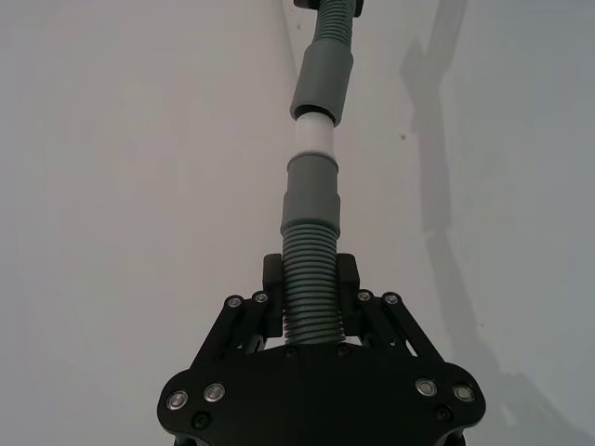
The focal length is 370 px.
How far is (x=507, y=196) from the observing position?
21.3 centimetres

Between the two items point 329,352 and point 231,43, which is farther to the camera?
point 231,43

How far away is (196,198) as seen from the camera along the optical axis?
1.437ft

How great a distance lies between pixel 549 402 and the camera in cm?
18.6

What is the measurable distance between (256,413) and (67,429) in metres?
0.421

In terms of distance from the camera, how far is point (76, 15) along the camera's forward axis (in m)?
0.460

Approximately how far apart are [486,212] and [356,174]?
0.144 metres

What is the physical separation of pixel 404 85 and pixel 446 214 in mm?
115

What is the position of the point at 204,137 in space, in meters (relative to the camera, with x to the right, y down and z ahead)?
(-0.114, -0.109, 0.454)

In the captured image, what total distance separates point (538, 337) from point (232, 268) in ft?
1.020

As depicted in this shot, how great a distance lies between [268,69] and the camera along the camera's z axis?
0.454 metres

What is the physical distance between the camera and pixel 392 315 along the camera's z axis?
15.3cm

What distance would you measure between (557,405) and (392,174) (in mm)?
187

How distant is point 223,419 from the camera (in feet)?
0.348

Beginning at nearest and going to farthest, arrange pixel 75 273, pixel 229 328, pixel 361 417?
pixel 361 417
pixel 229 328
pixel 75 273

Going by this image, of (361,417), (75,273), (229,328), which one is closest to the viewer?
(361,417)

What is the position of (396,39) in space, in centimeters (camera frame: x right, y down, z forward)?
(8.4, -15.6, 30.5)

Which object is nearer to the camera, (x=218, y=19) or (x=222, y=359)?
(x=222, y=359)

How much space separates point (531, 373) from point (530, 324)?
2.6 cm

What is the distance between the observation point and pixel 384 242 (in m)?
0.309

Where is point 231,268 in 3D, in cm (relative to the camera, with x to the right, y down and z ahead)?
(-7.5, 5.2, 42.7)

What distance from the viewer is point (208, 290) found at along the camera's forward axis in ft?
1.355
